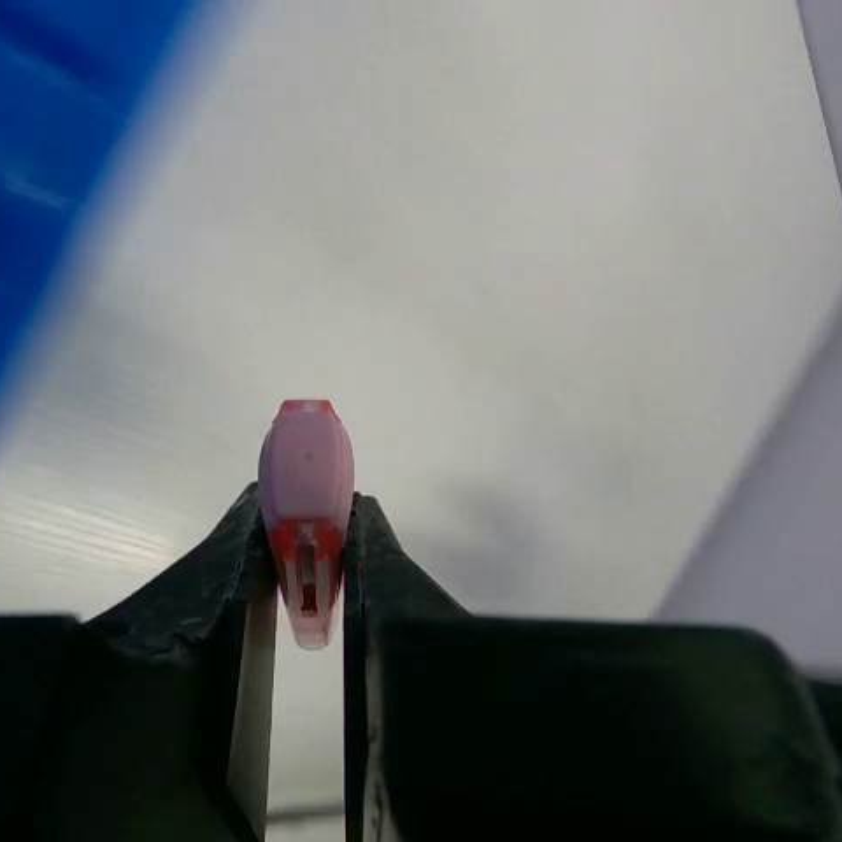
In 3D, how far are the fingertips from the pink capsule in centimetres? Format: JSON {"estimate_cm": 5}
